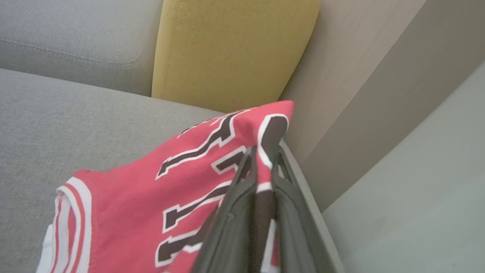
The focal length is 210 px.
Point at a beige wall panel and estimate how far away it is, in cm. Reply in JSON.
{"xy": [373, 70], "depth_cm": 33.2}
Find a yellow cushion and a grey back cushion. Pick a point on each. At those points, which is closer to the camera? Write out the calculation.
Yellow cushion: at (231, 31), depth: about 39.9 cm
Grey back cushion: at (63, 19), depth: about 45.2 cm
Compare the depths: 39.9 < 45.2
Answer: yellow cushion
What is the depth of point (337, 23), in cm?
41.3
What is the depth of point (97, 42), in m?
0.46
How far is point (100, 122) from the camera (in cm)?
28.0
